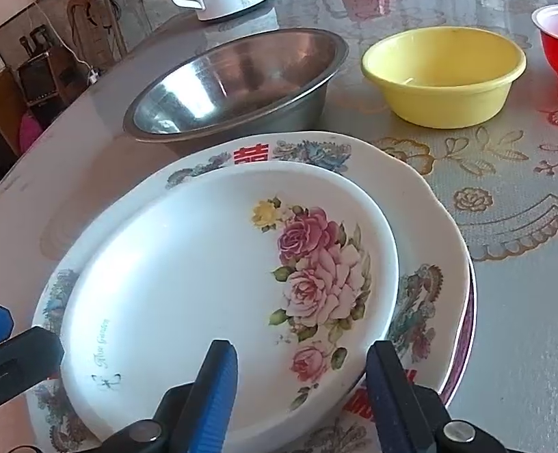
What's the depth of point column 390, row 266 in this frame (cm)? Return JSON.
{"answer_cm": 14.6}
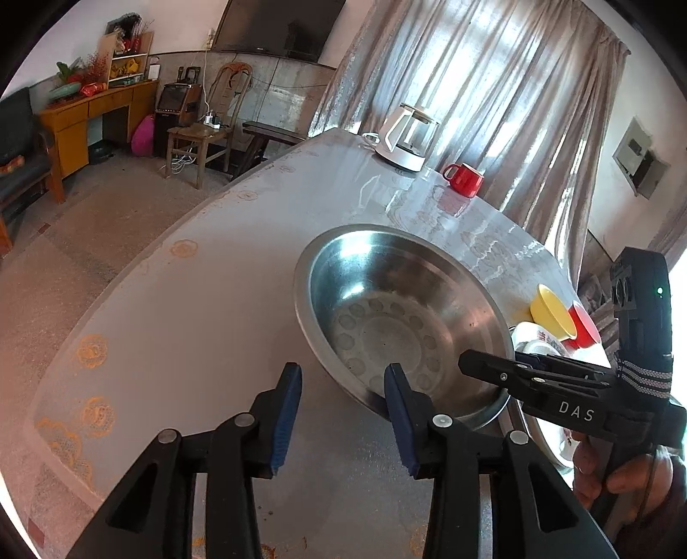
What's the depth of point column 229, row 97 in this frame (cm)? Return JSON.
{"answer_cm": 149.1}
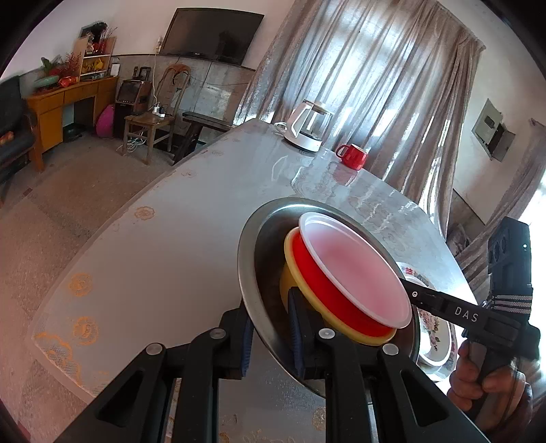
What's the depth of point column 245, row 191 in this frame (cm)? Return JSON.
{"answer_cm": 33.7}
